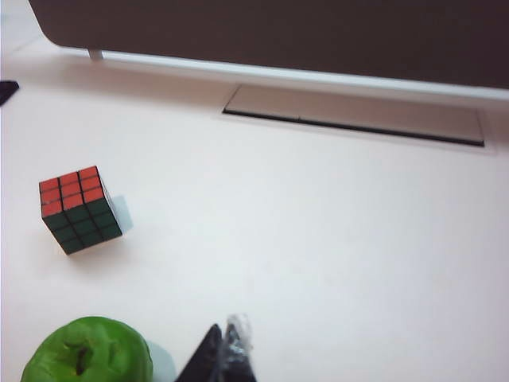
Laterally, the green apple lies away from the gripper tips by 98 mm to the left.
Counting only the direction the gripper points, the green apple is ahead of the jaw tips by 80 mm.
To face the green apple head-on, the arm should shift in its camera frame down.
